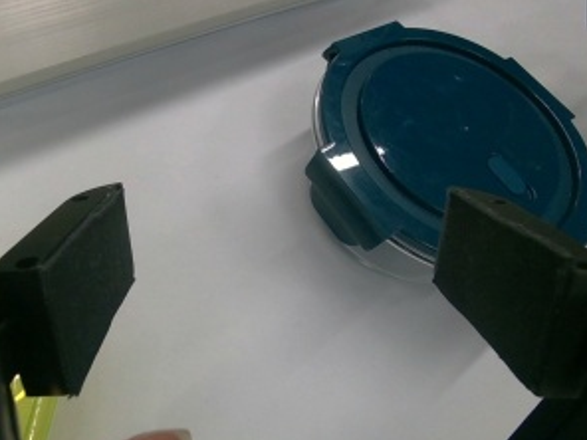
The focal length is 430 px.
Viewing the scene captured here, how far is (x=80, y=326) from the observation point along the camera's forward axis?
0.079 metres

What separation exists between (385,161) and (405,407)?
0.405ft

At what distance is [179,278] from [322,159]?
3.70 inches

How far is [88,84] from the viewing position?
0.257m

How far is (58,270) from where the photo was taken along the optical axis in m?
0.071

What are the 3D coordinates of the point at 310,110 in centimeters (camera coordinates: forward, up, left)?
(29.8, 7.5, -1.1)

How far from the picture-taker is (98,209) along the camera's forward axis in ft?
0.289

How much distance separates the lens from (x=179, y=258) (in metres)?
0.222

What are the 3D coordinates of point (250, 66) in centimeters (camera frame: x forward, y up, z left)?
(30.1, 10.8, 3.0)

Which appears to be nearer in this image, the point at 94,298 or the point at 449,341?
the point at 94,298

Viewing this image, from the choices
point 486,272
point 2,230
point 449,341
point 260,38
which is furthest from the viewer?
point 260,38

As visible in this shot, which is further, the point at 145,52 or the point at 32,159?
the point at 145,52

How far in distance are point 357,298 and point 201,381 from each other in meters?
0.095

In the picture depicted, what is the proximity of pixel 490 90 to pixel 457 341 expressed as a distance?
0.139m

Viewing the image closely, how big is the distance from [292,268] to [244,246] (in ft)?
0.095

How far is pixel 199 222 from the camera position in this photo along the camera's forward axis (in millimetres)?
235

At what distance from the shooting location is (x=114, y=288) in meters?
0.095

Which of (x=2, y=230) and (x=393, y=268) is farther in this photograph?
(x=393, y=268)

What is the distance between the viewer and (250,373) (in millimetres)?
206

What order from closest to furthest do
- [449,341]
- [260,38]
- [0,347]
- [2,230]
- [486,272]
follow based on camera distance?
[0,347] → [486,272] → [2,230] → [449,341] → [260,38]

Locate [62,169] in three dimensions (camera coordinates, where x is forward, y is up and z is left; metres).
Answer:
(0.227, 0.028, 0.127)

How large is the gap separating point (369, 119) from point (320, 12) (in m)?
0.185

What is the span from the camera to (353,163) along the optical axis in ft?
0.641
